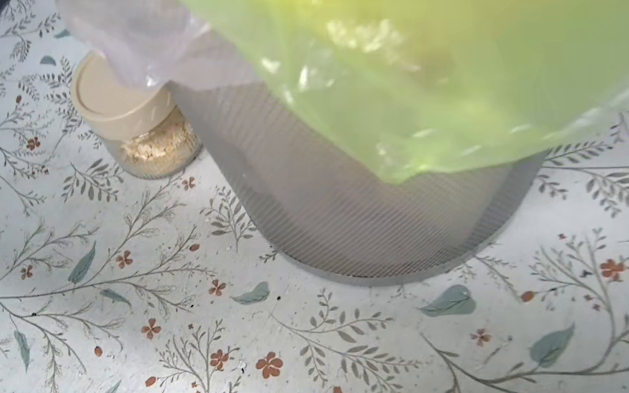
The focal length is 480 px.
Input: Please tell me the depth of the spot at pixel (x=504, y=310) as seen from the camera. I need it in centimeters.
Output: I'd say 29.9 centimeters.
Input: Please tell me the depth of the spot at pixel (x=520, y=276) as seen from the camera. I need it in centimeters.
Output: I'd say 30.8 centimeters.
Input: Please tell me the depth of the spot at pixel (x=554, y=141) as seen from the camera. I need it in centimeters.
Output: I'd say 13.4 centimeters.
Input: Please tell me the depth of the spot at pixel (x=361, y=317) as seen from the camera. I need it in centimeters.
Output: I'd say 31.2 centimeters.
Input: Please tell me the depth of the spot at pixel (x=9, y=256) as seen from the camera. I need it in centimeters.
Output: I'd say 39.1 centimeters.
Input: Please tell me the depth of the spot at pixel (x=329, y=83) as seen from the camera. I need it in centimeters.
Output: I'd say 12.9 centimeters.
